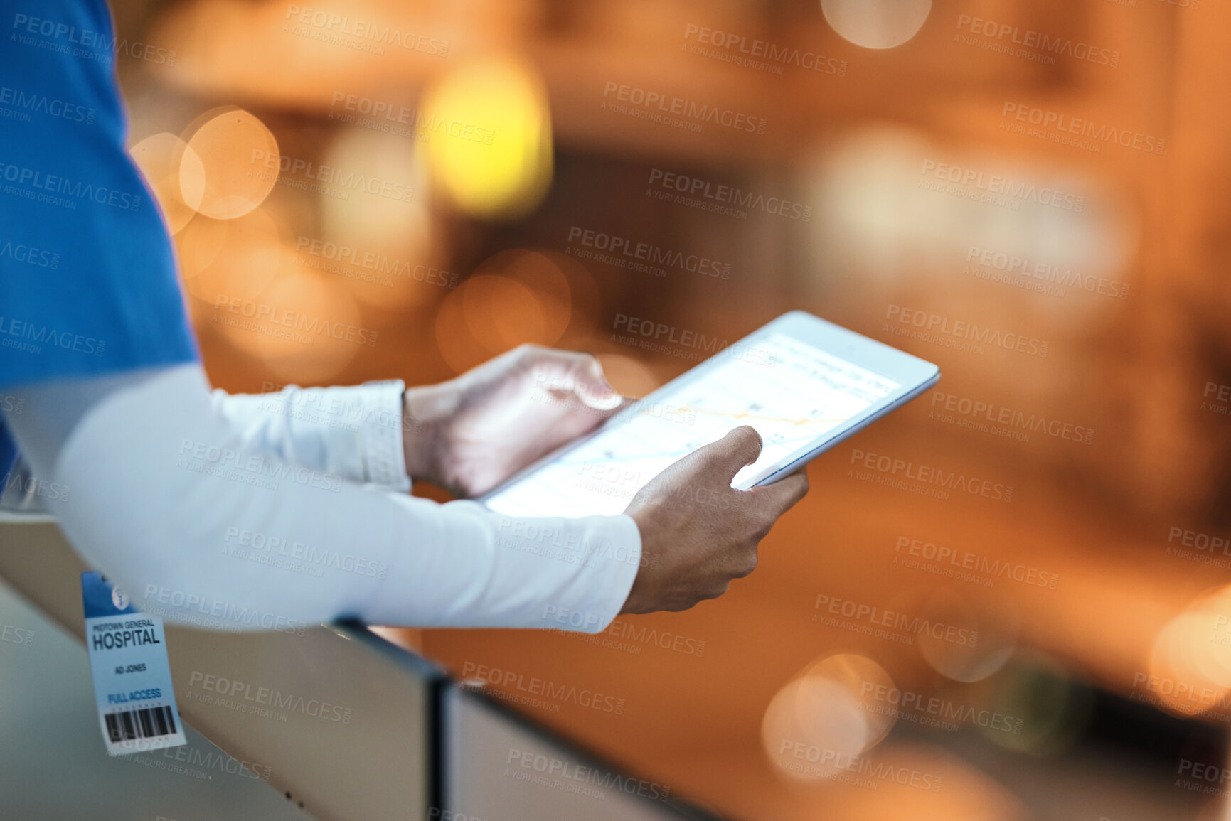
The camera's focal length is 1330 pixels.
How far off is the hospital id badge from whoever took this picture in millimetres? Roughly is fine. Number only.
552
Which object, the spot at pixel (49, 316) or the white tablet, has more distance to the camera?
white tablet
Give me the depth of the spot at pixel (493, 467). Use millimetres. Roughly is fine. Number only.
720
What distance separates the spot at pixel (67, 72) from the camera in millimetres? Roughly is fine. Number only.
467
